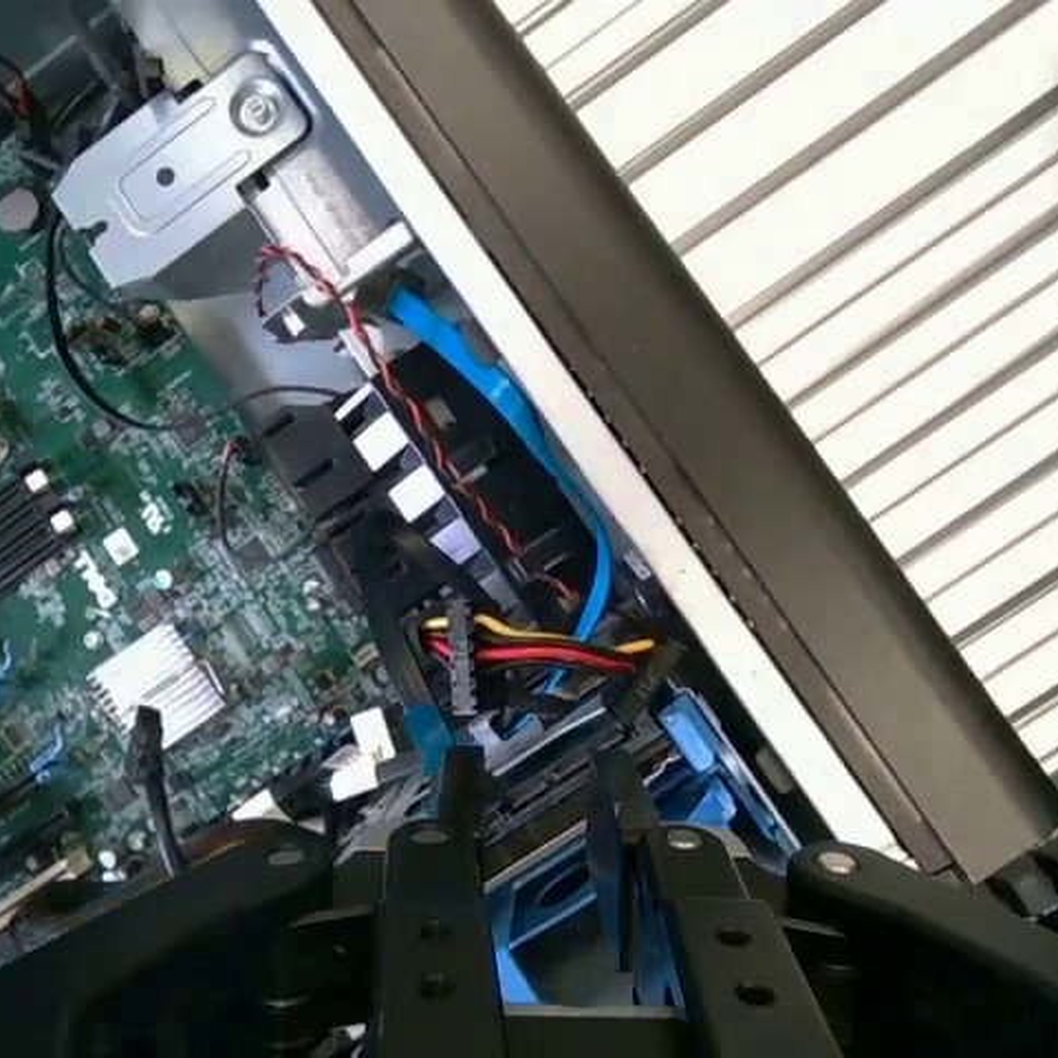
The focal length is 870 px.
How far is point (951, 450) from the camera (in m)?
0.36
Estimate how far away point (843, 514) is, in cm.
19.9
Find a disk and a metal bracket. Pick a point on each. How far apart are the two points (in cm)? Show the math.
Disk: at (543, 929), depth ~ 24.1 cm
Metal bracket: at (175, 166), depth ~ 28.4 cm
Offset in the image plane ~ 26.0 cm
Depth offset = 28.4 - 24.1 = 4.3 cm
Straight-line distance = sqrt(offset in the image plane**2 + depth offset**2) = sqrt(26.0**2 + 4.3**2) = 26.4 cm
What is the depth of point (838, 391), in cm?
36.8
